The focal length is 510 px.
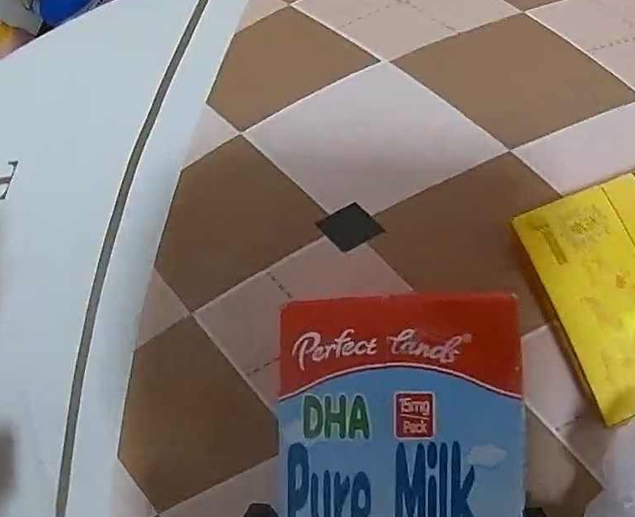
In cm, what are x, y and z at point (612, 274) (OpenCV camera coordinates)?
(7.4, 0.1, 11.5)

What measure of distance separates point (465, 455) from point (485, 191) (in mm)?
78

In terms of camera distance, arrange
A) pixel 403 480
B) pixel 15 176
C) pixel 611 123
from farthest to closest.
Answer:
pixel 15 176 → pixel 611 123 → pixel 403 480

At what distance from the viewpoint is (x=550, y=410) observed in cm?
11.7

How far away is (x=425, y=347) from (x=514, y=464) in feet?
0.098

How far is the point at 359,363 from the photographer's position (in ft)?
0.338

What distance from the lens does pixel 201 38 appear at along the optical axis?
7.59 inches

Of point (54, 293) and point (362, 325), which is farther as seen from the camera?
point (54, 293)

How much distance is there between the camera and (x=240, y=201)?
0.529 feet

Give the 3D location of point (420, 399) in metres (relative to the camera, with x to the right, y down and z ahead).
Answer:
(0.020, 0.028, 0.097)

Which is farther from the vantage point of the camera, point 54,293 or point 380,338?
point 54,293

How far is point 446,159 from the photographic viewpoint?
147 mm

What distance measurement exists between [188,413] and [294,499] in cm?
5.9

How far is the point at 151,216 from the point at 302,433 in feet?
0.333

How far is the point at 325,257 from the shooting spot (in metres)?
0.147

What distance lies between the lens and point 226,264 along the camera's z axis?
15.6cm

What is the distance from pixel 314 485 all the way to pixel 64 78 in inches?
8.50

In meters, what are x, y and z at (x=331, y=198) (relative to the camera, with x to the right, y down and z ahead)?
(0.004, -0.018, 0.153)

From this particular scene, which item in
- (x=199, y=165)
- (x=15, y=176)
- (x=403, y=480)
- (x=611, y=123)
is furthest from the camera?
(x=15, y=176)

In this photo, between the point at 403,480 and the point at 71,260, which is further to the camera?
the point at 71,260

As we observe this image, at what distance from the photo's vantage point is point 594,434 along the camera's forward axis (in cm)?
11.1

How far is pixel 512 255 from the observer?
13.2cm

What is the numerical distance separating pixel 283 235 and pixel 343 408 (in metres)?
0.066
